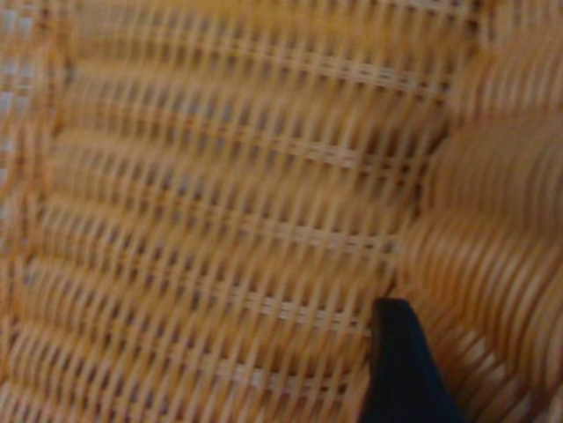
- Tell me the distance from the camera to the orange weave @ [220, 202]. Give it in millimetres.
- About 165 mm.
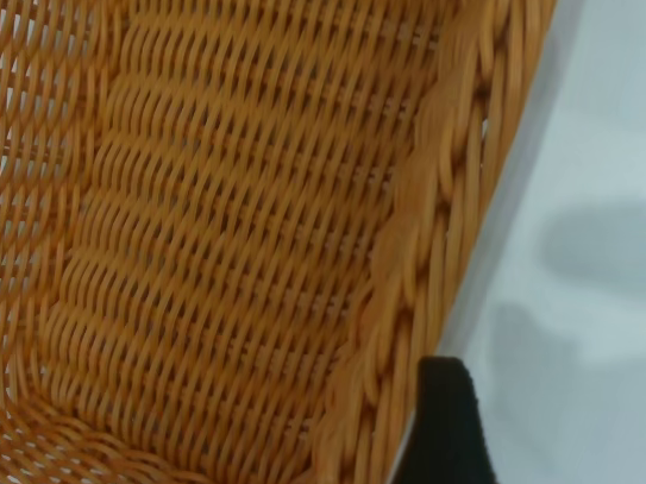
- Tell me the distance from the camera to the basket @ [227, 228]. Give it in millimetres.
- About 261 mm.
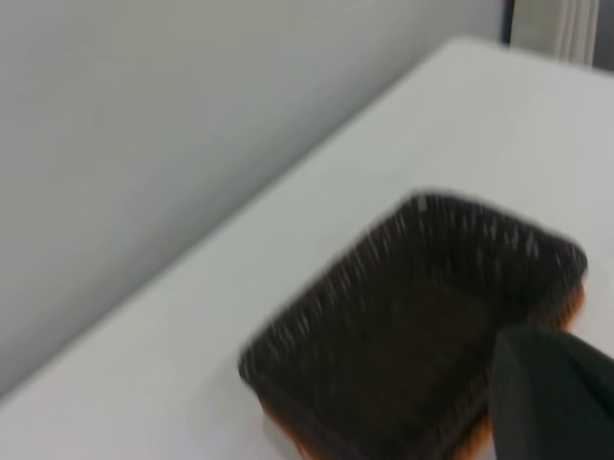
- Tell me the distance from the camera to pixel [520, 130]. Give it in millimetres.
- About 853 mm.
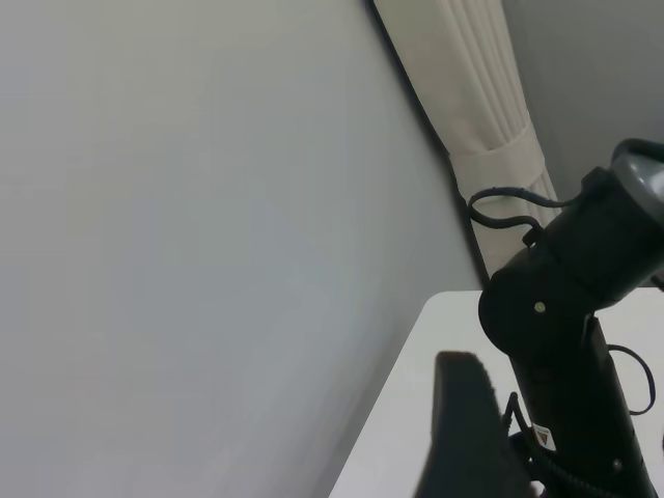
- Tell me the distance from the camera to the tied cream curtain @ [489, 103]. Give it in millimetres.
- About 1000 mm.
